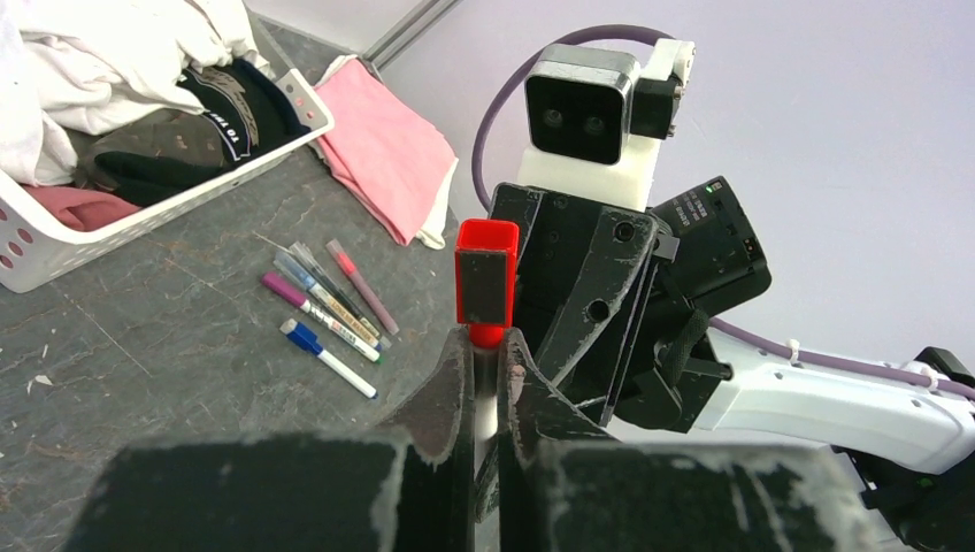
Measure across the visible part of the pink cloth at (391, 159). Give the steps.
Actual size: about 20.4 cm
Opposite edges: (320, 85), (433, 203)
Size in pixels = sqrt((433 - 320)^2 + (203 - 85)^2) = 163 px
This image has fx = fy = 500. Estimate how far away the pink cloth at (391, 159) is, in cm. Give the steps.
Depth = focal length * actual size / size in pixels = 500 * 20.4 / 163 = 62.6 cm
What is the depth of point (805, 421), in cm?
32.9
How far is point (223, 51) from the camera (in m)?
0.408
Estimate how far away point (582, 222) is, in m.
0.206
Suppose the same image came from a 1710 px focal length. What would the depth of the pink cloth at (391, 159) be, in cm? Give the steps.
Depth = focal length * actual size / size in pixels = 1710 * 20.4 / 163 = 214.0 cm
